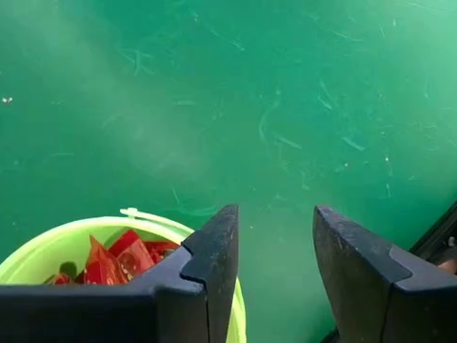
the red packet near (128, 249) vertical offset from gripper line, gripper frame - 86 mm down
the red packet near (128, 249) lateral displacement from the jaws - 108 mm to the left
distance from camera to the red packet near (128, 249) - 239 mm
